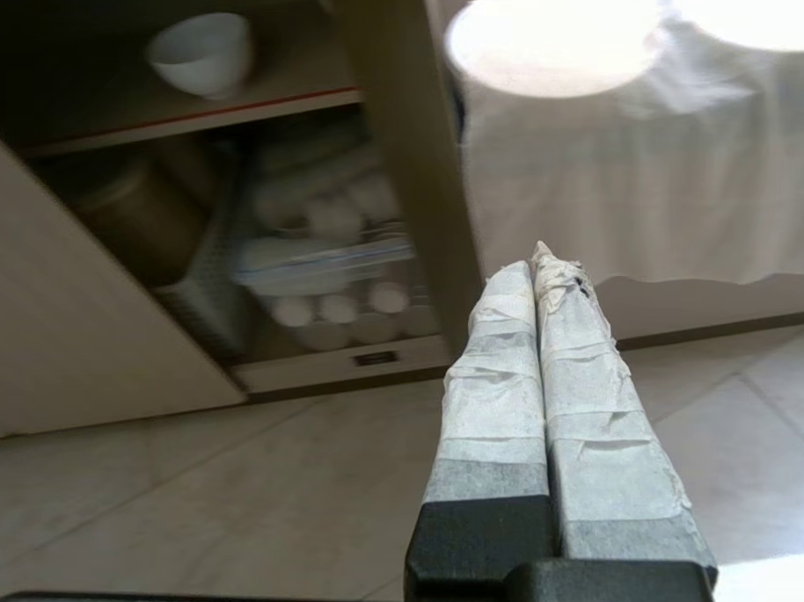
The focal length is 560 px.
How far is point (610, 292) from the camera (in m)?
0.83
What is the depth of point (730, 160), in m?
0.64
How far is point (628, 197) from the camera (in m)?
0.68
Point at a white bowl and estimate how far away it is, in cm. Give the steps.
Pixel: (197, 74)
Opposite edges: (147, 55), (252, 55)
Span in the image = 252 − 147 = 105 px
True span ≈ 12.1 cm
Distance from the camera = focal length × true span / span in the image = 560 × 12.1 / 105 = 64.5 cm
